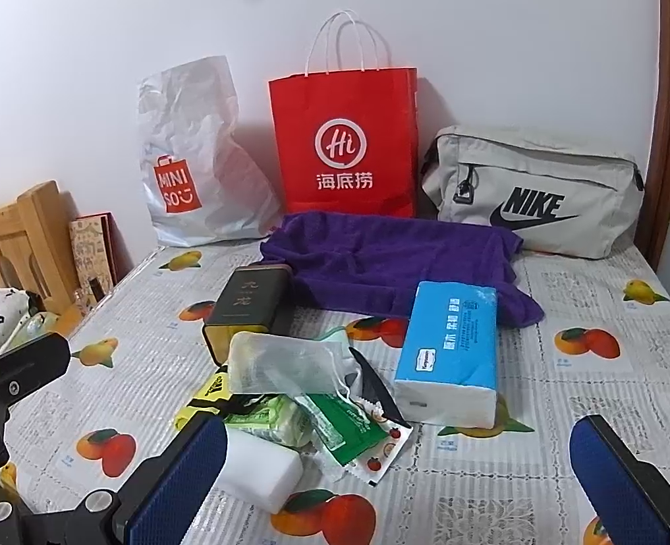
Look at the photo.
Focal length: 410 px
what depth is the tissue pack located at (449, 348) at
I need it in cm. Just the number.

34.5

Can you estimate how far the sponge located at (259, 471) is from the tissue pack located at (449, 348)? I need it in cm. Just the number.

19.5

Estimate depth: the sponge located at (259, 471). I need it in cm. Just the number.

29.0

Which one's nearer, pixel (93, 438) or pixel (495, 189)?

pixel (93, 438)

From this vantage point, how far off is pixel (97, 344)? I need it in cm. Just the number.

50.8

How much farther off is pixel (622, 45) than pixel (116, 458)? I need it in cm. Just the number.

18.9

